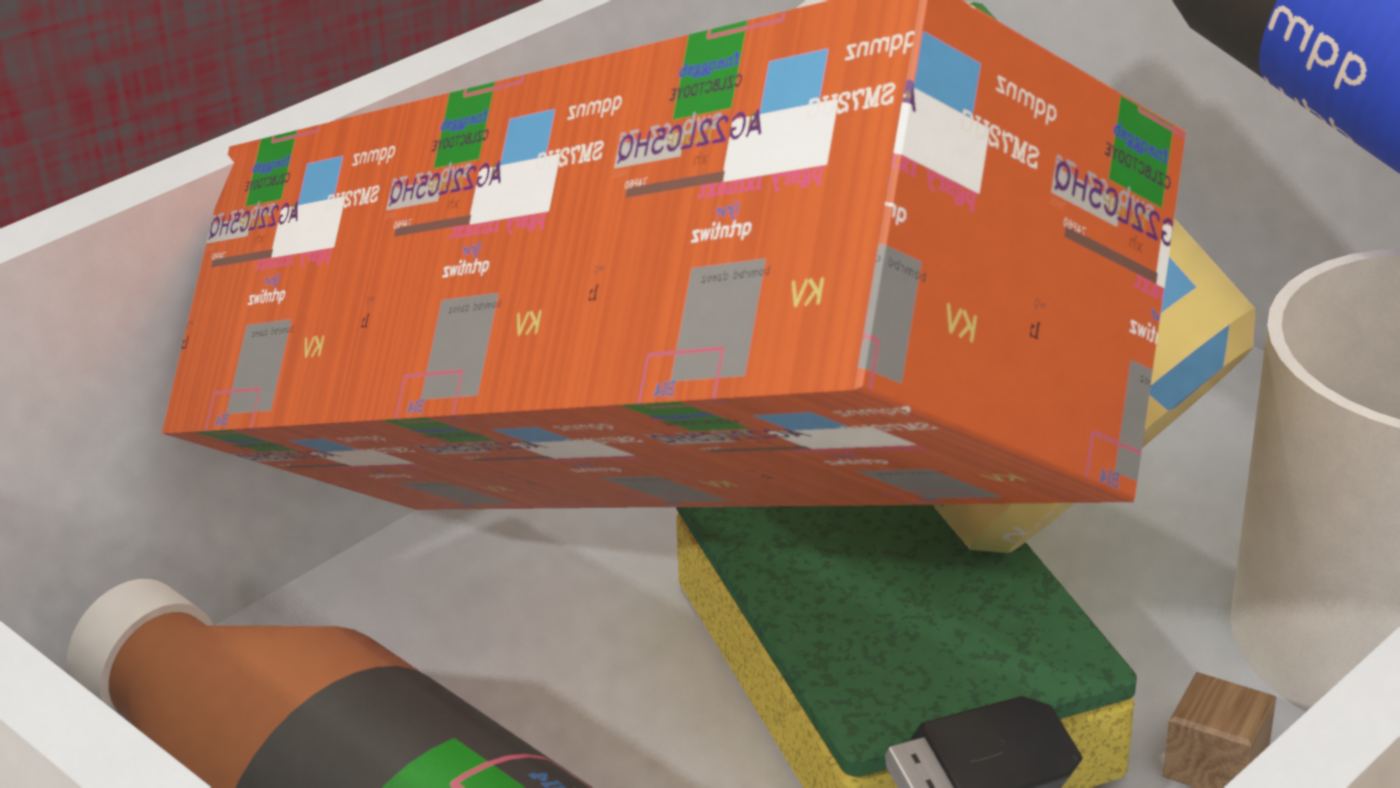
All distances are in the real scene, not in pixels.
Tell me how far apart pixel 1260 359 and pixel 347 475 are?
0.275 metres

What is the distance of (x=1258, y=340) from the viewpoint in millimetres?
649

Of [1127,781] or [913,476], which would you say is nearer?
[913,476]

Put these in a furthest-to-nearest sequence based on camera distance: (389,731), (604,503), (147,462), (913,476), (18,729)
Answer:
1. (147,462)
2. (604,503)
3. (389,731)
4. (913,476)
5. (18,729)

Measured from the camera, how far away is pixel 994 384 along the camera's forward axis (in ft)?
1.187

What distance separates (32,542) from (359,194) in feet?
0.382

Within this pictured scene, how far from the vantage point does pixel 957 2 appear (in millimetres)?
360

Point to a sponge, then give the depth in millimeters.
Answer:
(893,634), 502 millimeters

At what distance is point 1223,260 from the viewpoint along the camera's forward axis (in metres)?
0.646

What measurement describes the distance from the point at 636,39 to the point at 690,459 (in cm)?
20.2

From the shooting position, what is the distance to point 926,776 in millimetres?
454

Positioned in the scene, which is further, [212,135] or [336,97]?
[212,135]

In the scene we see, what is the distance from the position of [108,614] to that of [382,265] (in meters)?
0.106

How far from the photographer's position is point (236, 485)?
547 mm

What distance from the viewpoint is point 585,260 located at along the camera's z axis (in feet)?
1.316

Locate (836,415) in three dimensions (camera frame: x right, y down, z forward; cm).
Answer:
(2.2, 0.3, 36.1)

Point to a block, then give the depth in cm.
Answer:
[1216,732], 49.0 cm

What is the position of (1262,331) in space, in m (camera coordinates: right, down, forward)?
(0.160, -0.018, 0.647)

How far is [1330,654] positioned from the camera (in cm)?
50.8
